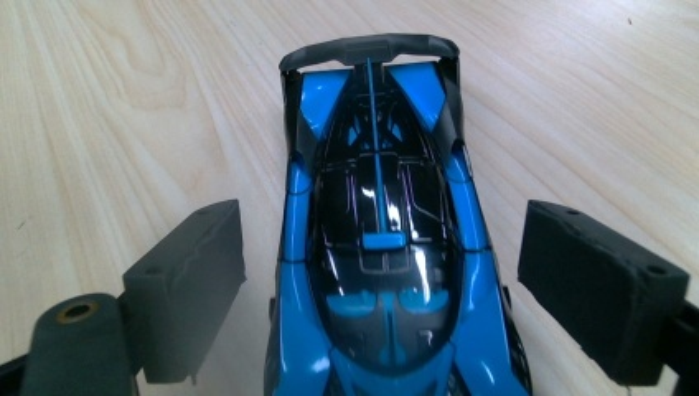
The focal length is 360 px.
Q: Tell me the depth offset from the car located at (379, 230) to the spot at (630, 174). Report lengths in inches.
A: 1.4 in
Q: quick q: the spot at (483, 117) under 15 in from the cam? Return a boolean.
A: True
Q: Need to know the nearer one: the spot at (464, 146) or the spot at (319, 327).
A: The spot at (319, 327)
Q: Measure the straight-line distance from the car located at (379, 230) to the spot at (319, 327). Report lengths in inches.
A: 1.2 in
Q: what's the gap in depth from the spot at (424, 162) to the spot at (281, 18)
Report lengths in inches.
A: 4.0 in
Q: Could you estimate how far the spot at (279, 281) is from the camera, in inches?
A: 4.0 in
